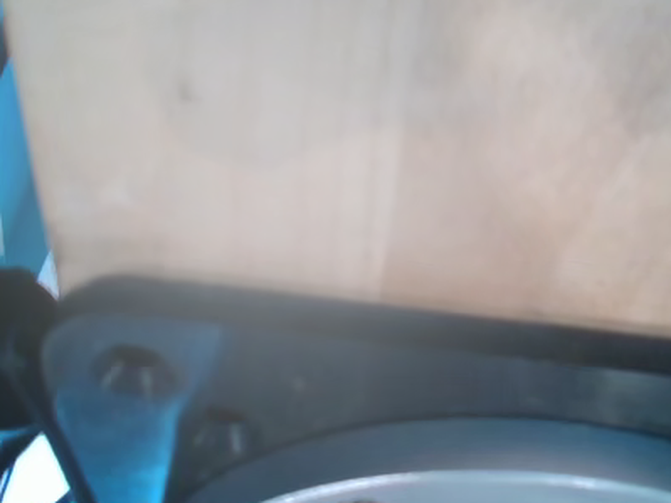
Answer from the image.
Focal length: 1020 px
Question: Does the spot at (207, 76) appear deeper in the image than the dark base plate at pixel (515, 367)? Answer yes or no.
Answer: No

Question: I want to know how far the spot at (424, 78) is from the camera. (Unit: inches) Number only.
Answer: 4

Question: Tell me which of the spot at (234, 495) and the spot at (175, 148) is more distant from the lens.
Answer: spot at (234, 495)

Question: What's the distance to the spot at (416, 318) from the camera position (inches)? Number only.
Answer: 5

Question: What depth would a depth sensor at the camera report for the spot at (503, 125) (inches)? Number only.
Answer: 4

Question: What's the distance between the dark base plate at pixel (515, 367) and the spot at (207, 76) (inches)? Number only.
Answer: 2

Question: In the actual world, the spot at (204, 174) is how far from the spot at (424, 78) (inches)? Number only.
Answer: 1

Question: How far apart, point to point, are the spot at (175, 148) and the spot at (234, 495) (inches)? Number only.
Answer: 2

